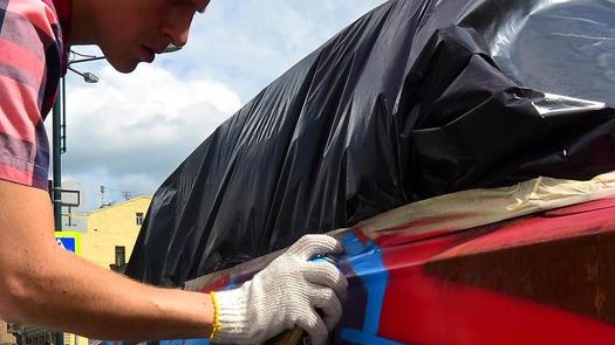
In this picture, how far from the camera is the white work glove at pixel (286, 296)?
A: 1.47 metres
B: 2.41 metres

A: 1.47 metres

